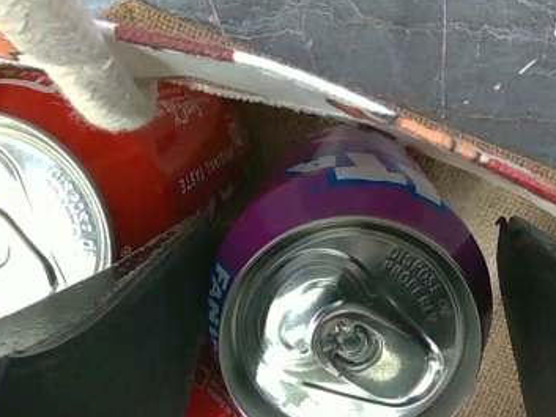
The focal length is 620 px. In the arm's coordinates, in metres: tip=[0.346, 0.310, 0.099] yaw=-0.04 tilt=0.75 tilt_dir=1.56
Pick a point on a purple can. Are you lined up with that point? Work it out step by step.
Purple can: pixel (353, 334)
Going straight down, the gripper lands at: (353, 239)
Offset right in the image ≈ 0.001 m
Offset up in the image ≈ -0.012 m
Image right, in the arm's axes = (cos(yaw), sin(yaw)) = (cos(-0.04), sin(-0.04)) = (0.999, -0.040)
Image up, in the arm's axes = (-sin(yaw), cos(yaw)) = (0.040, 0.999)
Move = offset right × image right + offset up × image up = 0.001 × (0.999, -0.040) + (-0.012) × (0.040, 0.999) = (0.001, -0.012) m
New position = tip + move = (0.346, 0.310) + (0.001, -0.012) = (0.347, 0.298) m
Length of the move = √(0.001² + (-0.012)²) = 0.012 m
Lined up (within 0.02 m)? 0.012 < 0.02, so yes
